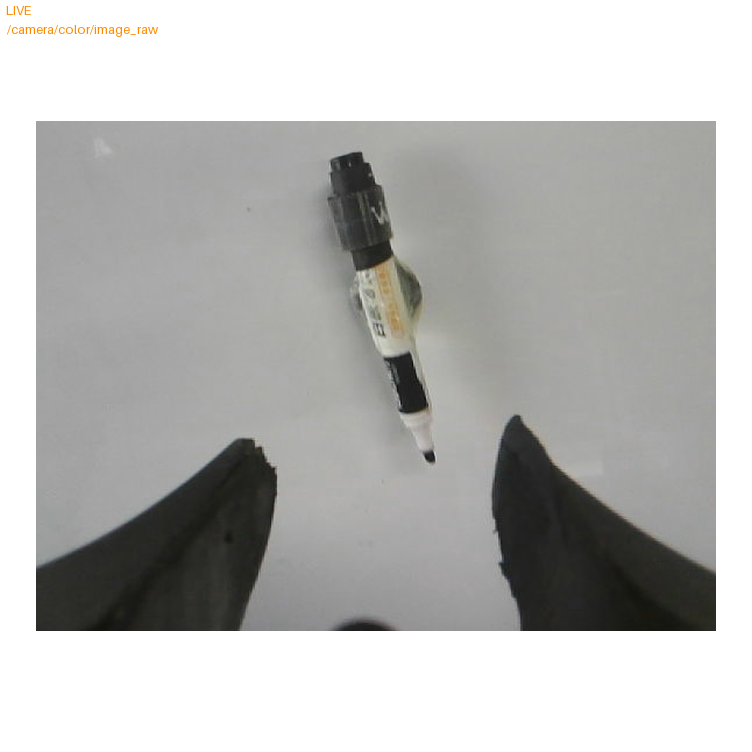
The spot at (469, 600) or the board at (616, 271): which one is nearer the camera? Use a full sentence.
Measured from the camera, the closer of the spot at (469, 600) and the board at (616, 271) is the board at (616, 271).
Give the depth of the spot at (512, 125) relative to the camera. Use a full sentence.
The z-distance from the camera to the spot at (512, 125) is 8.7 in.
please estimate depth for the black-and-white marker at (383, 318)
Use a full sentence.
Along the camera's viewing axis, the black-and-white marker at (383, 318) is 9.0 in out.
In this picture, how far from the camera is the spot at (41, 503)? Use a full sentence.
Measured from the camera, the spot at (41, 503) is 11.6 in away.
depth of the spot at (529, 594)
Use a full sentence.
The distance between the lens and the spot at (529, 594) is 4.0 in.
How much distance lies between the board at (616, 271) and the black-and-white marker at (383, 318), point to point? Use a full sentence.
As the crow flies, the board at (616, 271) to the black-and-white marker at (383, 318) is 4.2 in.
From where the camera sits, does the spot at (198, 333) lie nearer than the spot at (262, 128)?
no
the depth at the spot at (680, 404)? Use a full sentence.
In this image, the depth of the spot at (680, 404) is roughly 10.8 in.
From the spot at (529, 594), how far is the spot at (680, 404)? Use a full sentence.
The segment joining the spot at (529, 594) and the spot at (680, 404) has a length of 8.3 in.
